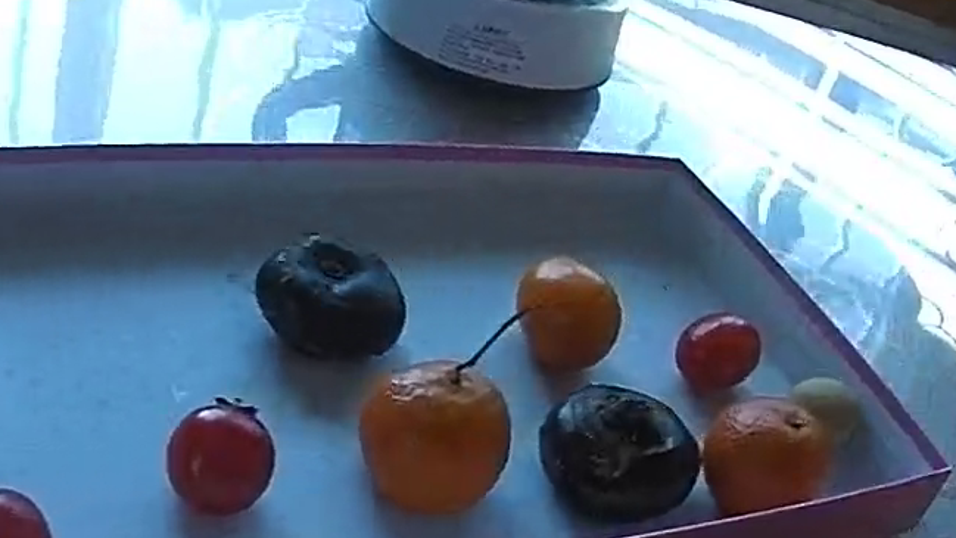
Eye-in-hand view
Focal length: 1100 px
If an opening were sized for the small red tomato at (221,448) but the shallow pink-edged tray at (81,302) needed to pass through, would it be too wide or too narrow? Too narrow.
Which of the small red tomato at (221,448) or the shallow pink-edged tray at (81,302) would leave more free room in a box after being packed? The small red tomato.
